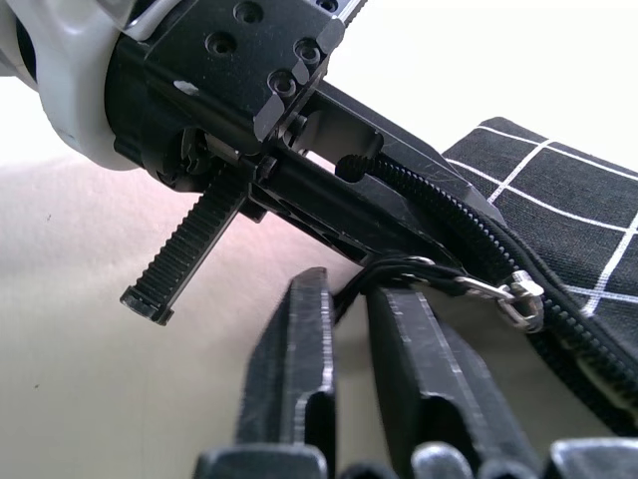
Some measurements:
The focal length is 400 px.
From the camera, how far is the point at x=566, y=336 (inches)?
approximately 3.2 in
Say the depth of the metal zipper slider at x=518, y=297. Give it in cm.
approximately 8.3 cm
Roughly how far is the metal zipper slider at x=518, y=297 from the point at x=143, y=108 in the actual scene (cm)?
approximately 9.3 cm
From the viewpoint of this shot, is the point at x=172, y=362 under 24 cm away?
yes
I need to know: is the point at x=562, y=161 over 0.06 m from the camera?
yes
